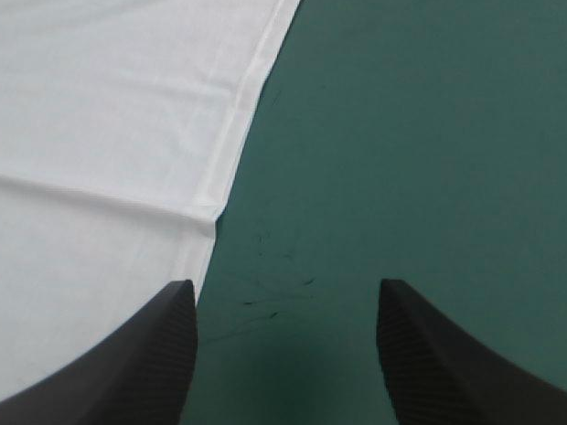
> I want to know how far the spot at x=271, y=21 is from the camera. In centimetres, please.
around 37cm
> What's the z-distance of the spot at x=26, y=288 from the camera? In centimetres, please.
around 31cm
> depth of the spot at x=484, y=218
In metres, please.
around 0.33m
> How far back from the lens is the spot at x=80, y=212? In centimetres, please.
around 32cm
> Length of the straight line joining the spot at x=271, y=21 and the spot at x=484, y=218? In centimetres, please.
around 23cm
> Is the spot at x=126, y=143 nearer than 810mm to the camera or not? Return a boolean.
true
